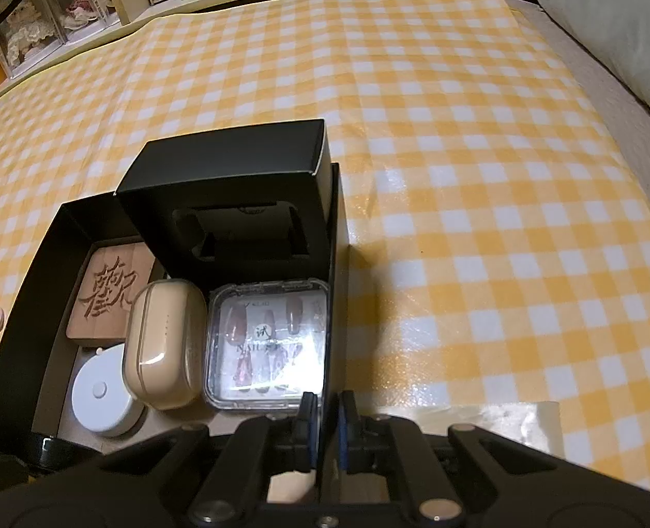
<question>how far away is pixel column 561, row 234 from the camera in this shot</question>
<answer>23.1 centimeters</answer>
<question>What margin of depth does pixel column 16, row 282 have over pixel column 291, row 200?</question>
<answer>11.3 centimeters</answer>
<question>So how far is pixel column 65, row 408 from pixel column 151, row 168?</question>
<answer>17.3 centimeters</answer>
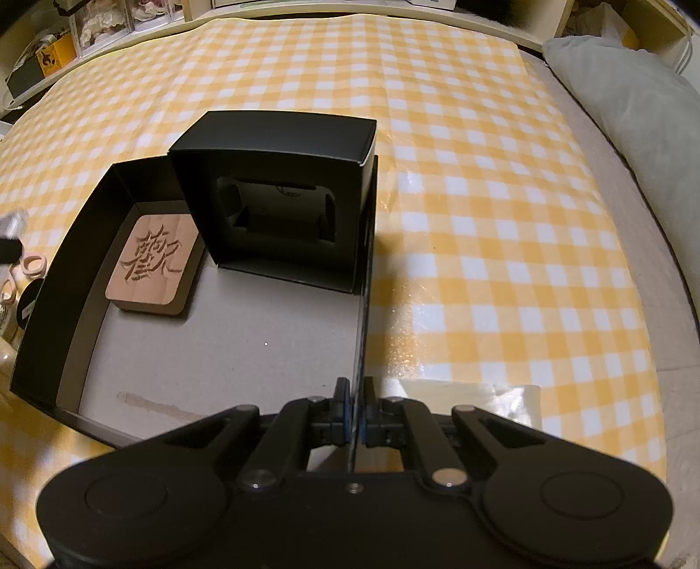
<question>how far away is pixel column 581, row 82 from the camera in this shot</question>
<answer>32.7 centimeters</answer>
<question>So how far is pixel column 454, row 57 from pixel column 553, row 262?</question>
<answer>34.6 centimeters</answer>
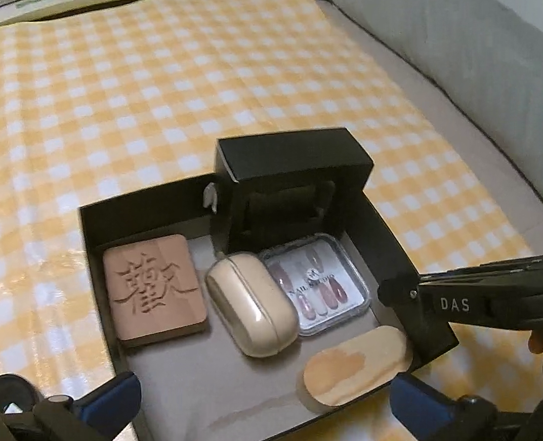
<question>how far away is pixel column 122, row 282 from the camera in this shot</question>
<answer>24.4 centimeters</answer>
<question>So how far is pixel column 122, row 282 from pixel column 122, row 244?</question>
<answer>3.3 centimeters</answer>
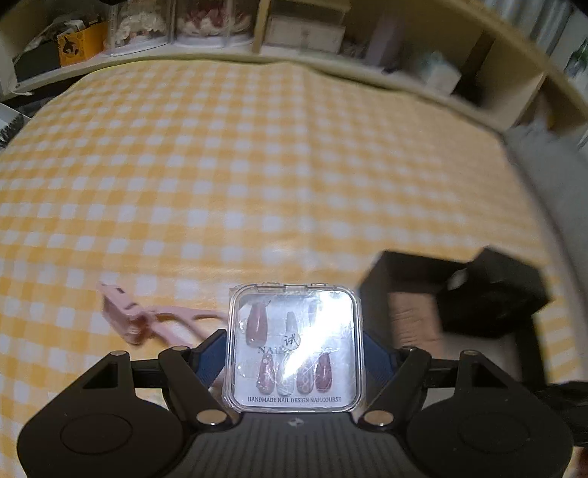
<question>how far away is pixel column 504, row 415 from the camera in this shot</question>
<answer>4.5 centimeters</answer>
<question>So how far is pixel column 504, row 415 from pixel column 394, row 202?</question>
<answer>33.3 centimeters</answer>
